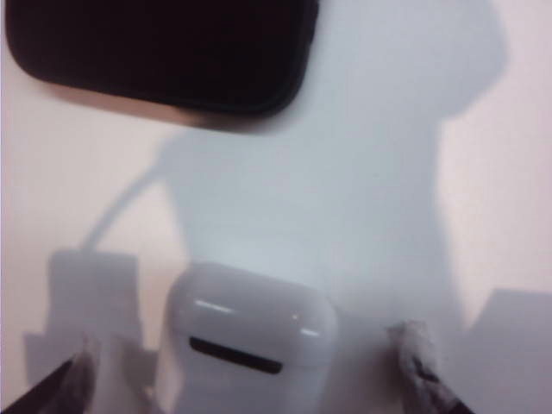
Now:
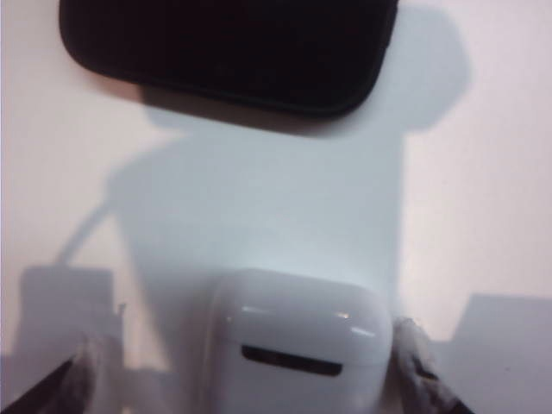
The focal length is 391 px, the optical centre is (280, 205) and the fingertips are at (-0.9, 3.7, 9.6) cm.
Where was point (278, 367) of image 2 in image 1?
[224, 361]
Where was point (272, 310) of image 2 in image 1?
[222, 305]
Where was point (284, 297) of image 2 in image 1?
[234, 294]
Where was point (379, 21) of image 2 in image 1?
[302, 19]
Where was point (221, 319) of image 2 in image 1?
[174, 311]
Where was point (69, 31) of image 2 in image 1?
[15, 42]
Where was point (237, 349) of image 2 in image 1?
[186, 341]
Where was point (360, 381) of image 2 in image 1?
[299, 381]
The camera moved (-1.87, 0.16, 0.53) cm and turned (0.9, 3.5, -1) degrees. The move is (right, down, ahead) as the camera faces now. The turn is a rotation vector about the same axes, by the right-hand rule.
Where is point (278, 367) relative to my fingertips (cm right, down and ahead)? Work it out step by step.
Match in image 1: (224, 361)
Lens distortion: small
With the camera's turn undone = (224, 361) rotated by (-0.9, -3.5, 1) degrees = (196, 369)
Shift in x = 196 - 278 = -82 px
Pixels from centre = 196 - 280 = -84 px
Depth = (focal length * move right - pixels from centre * move ahead) / shift = (391 * (-1.87) - (-84) * 0.53) / (-82) = (-731.17 - (-44.52)) / (-82) = -686.65 / (-82) = 8.4 cm
Right of the camera = (x - centre x) * depth / focal length = (278 - 280) * 8.4 / 391 = 0.0 cm
Down from the camera = (y - centre y) * depth / focal length = (367 - 205) * 8.4 / 391 = 3.5 cm
From the fingertips = (right, down, depth) - fingertips = (0.0, 3.5, 8.4) - (-0.9, 3.7, 9.6) = (0.9, -0.2, -1.2) cm
Would the fingertips close on that exact spot? yes
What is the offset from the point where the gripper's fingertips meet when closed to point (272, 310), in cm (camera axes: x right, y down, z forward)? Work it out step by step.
Match in image 1: (222, 305)
Lens distortion: small
With the camera's turn undone = (222, 305) rotated by (-0.9, -3.5, 1) degrees = (195, 311)
Shift in x = 195 - 272 = -77 px
Pixels from centre = 195 - 280 = -85 px
Depth = (focal length * move right - pixels from centre * move ahead) / shift = (391 * (-1.87) - (-85) * 0.53) / (-77) = (-731.17 - (-45.05)) / (-77) = -686.12 / (-77) = 8.9 cm
Right of the camera = (x - centre x) * depth / focal length = (272 - 280) * 8.9 / 391 = -0.2 cm
Down from the camera = (y - centre y) * depth / focal length = (310 - 205) * 8.9 / 391 = 2.4 cm
From the fingertips = (right, down, depth) - fingertips = (-0.2, 2.4, 8.9) - (-0.9, 3.7, 9.6) = (0.7, -1.3, -0.7) cm
Would the fingertips close on that exact spot? maybe
